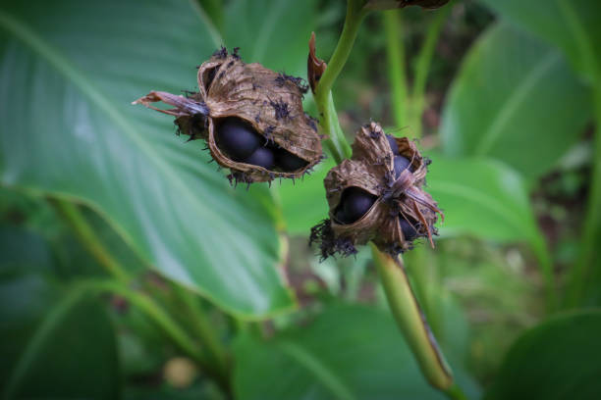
| the cluster of seed pods at <293, 146> to the black seed at <238, 138> straight line | 1.0 cm |
| depth of the spiky pod husk at <246, 106> | 10.5 cm |
| distance camera to the cluster of seed pods at <293, 146> | 10.6 cm |
| the spot at pixel <277, 113> range from camera | 10.5 cm |
| the black seed at <238, 138> depth (from camera) | 10.3 cm |
| the spot at pixel <389, 238> distance to camera | 10.9 cm |
